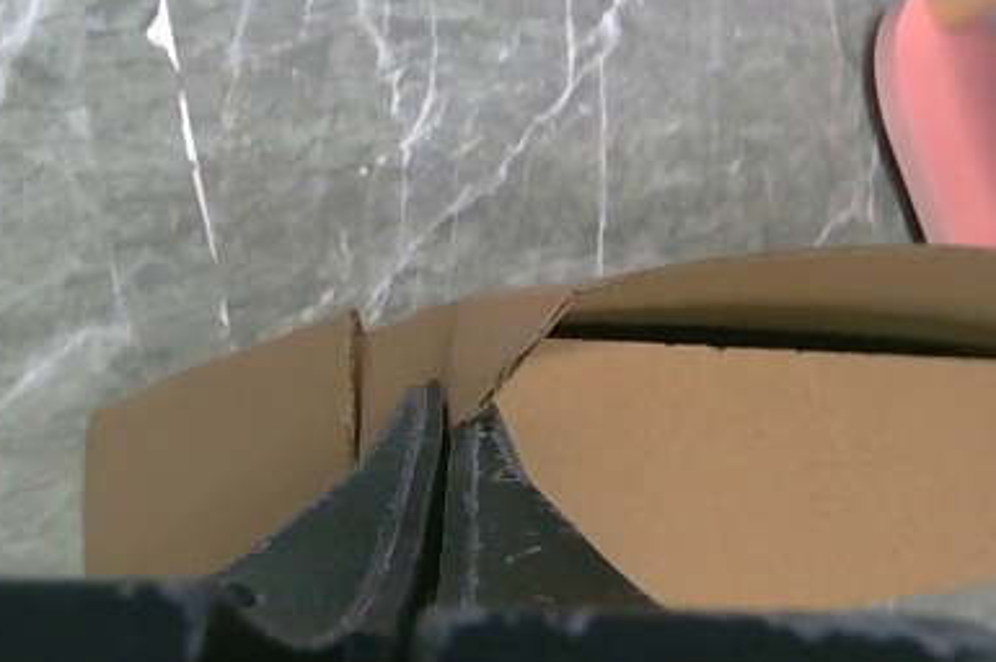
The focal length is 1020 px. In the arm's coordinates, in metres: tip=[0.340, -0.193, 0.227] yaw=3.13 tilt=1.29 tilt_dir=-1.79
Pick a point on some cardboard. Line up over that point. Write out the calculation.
Cardboard: pixel (743, 464)
Going straight down, the gripper lands at: (290, 461)
Offset right in the image ~ 0.090 m
Offset up in the image ~ 0.006 m
Image right, in the arm's axes = (cos(yaw), sin(yaw)) = (cos(3.13), sin(3.13)) = (-1.000, 0.012)
Image up, in the arm's axes = (-sin(yaw), cos(yaw)) = (-0.012, -1.000)
Move = offset right * image right + offset up * image up = 0.090 * (-1.000, 0.012) + 0.006 * (-0.012, -1.000) = (-0.090, -0.005) m
New position = tip + move = (0.340, -0.193) + (-0.090, -0.005) = (0.250, -0.198) m
Distance to move = sqrt((-0.090)**2 + (-0.005)**2) = 0.090 m
Lined up before the move (within 0.02 m)? 0.090 >= 0.02, so no
